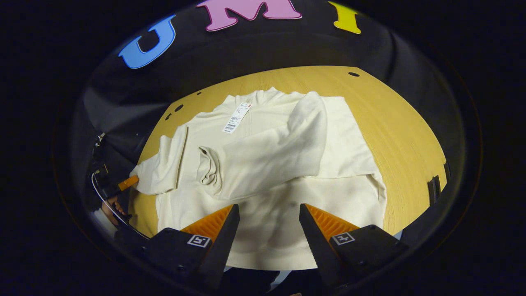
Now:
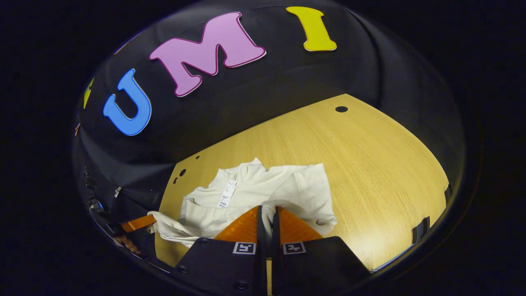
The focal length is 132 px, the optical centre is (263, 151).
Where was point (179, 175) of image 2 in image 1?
[174, 111]
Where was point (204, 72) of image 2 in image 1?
[242, 17]
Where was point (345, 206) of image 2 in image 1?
[367, 134]
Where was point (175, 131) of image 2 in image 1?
[186, 64]
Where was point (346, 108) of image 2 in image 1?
[358, 75]
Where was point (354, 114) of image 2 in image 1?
[365, 81]
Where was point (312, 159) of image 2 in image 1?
[331, 97]
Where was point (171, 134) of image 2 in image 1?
[180, 66]
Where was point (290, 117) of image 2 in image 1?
[305, 70]
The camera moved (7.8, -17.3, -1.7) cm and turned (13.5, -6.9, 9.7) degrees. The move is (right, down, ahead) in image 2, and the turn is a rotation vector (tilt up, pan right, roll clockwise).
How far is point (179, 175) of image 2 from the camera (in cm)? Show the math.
Match in image 1: (174, 111)
Lens distortion: too large to triangulate
Estimated depth ≈ 62.6 cm
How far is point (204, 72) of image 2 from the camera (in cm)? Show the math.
Match in image 1: (242, 17)
Lens distortion: too large to triangulate
Estimated depth ≈ 36.3 cm
